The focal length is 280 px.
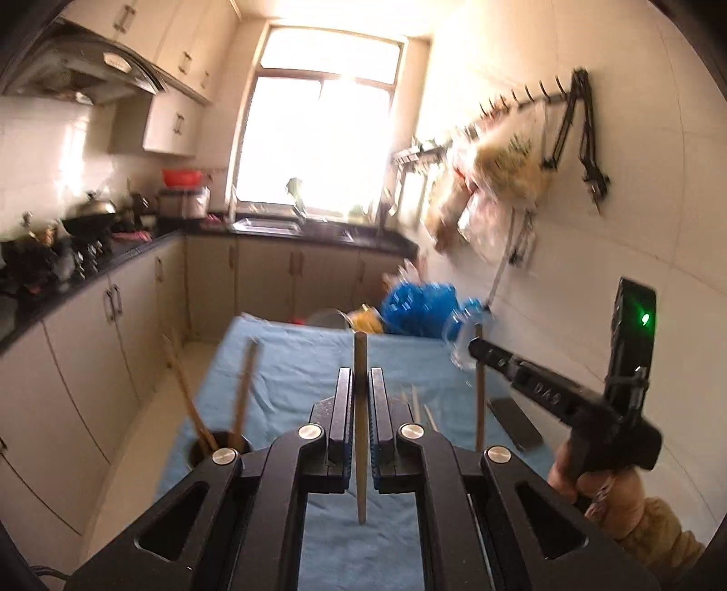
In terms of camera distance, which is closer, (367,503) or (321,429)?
(321,429)

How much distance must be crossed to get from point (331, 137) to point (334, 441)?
226.8 centimetres

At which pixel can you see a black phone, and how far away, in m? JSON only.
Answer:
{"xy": [516, 423], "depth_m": 0.509}

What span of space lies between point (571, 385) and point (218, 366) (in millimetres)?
587

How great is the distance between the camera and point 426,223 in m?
1.328

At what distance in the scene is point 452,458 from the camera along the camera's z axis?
0.065m

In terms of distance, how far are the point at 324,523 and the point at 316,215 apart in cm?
209.7

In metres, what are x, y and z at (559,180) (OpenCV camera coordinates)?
(0.567, -0.354, 0.594)

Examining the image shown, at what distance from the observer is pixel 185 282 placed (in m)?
1.519

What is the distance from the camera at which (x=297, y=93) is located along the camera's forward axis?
1.711m

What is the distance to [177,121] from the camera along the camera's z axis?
4.032 feet

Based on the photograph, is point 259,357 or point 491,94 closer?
point 259,357

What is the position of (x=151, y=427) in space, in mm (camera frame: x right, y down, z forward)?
(-1007, 592, 962)

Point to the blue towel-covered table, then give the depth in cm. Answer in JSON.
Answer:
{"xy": [291, 364], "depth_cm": 59.5}

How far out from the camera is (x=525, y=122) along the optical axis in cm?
59.2

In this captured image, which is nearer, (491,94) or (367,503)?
(367,503)

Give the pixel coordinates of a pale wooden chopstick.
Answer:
(361, 437)

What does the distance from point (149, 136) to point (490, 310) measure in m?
1.907

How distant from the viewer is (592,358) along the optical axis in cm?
48.2

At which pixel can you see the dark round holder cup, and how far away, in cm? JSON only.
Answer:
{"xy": [198, 452], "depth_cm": 24.6}

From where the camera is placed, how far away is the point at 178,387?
126.3 centimetres
